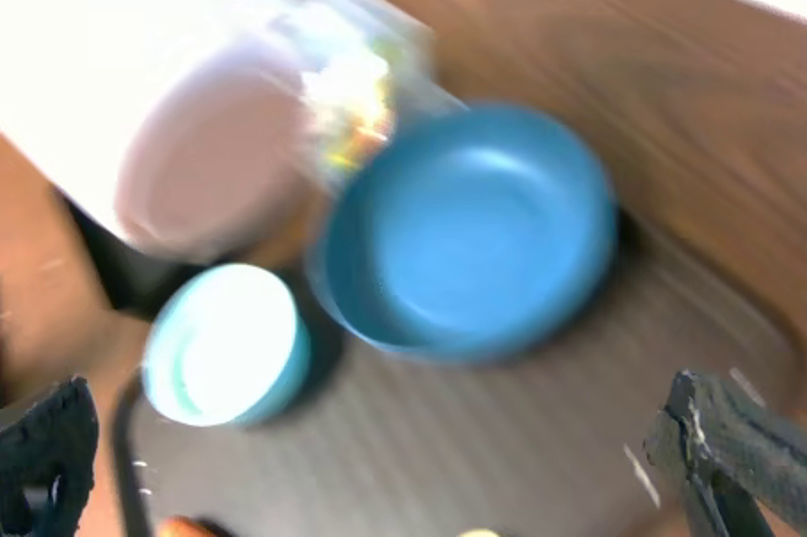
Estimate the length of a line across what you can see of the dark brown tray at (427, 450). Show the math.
Real size: about 46.3 cm
Opposite edges: (117, 459), (795, 351)
Apparent size = sqrt((795 - 117)^2 + (459 - 351)^2) = 687 px
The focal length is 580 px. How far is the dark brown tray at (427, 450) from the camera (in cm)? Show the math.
Distance from the camera = focal length * real size / apparent size = 580 * 46.3 / 687 = 39.1 cm
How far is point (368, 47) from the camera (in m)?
0.61
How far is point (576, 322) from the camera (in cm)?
36.6
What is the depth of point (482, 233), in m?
0.43
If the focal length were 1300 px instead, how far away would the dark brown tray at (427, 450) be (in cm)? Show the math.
Distance from the camera = focal length * real size / apparent size = 1300 * 46.3 / 687 = 87.6 cm
